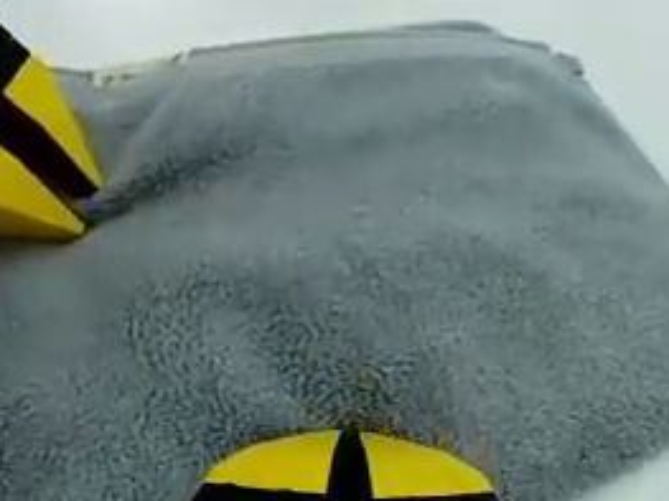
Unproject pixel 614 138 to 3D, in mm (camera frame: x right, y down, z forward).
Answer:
(106, -40, 180)

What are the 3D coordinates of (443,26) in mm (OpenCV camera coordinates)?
(51, -102, 226)

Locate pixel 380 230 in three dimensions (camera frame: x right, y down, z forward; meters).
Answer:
(0.013, -0.006, 0.150)

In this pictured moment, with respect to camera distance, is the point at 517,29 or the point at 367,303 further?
the point at 517,29

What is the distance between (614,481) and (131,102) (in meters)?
0.19

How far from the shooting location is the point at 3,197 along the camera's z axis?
0.13 metres

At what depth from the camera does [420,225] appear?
151 mm

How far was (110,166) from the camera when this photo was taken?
0.16 metres

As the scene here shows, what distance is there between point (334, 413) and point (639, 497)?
3.42 inches

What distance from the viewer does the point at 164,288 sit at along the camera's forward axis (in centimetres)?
13.6

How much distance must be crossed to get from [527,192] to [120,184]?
128 millimetres

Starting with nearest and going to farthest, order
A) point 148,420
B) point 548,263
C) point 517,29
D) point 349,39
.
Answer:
point 148,420
point 548,263
point 349,39
point 517,29

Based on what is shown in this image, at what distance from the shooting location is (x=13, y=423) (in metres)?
0.11

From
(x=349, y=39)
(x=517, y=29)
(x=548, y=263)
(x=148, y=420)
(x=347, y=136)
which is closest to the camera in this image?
(x=148, y=420)

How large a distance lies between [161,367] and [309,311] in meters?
0.04

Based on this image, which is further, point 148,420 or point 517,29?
point 517,29

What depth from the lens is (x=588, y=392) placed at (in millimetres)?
123

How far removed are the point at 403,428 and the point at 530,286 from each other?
5.3cm

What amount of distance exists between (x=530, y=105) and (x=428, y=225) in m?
0.07

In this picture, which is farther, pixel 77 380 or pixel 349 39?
pixel 349 39

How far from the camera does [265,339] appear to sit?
130 millimetres

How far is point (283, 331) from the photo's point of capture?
131 millimetres

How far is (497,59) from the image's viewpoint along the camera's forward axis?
20.2 cm
